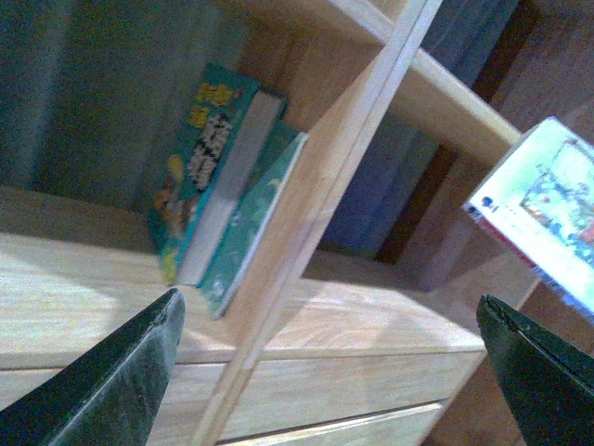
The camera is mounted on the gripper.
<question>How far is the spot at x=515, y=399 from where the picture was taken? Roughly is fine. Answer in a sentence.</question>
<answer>The depth of the spot at x=515, y=399 is 9 cm.</answer>
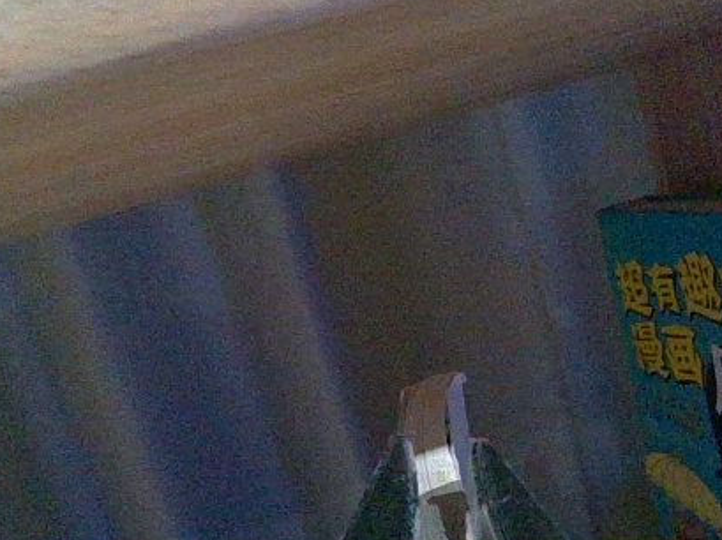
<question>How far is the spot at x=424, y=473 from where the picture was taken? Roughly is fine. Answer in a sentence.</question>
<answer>The depth of the spot at x=424, y=473 is 9 cm.</answer>
